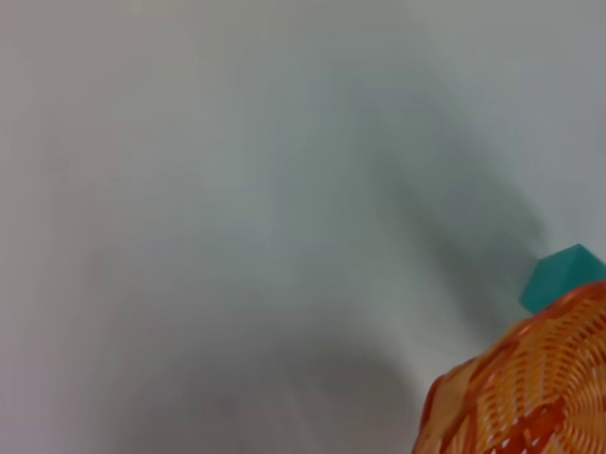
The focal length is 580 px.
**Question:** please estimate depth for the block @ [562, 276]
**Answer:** 32.2 centimeters.

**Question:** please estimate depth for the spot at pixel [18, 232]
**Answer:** 28.9 centimeters.

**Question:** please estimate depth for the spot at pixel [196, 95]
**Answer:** 31.8 centimeters.

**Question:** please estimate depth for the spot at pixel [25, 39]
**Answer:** 30.5 centimeters.

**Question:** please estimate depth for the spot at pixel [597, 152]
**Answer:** 36.1 centimeters.

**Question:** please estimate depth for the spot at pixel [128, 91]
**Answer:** 31.1 centimeters.

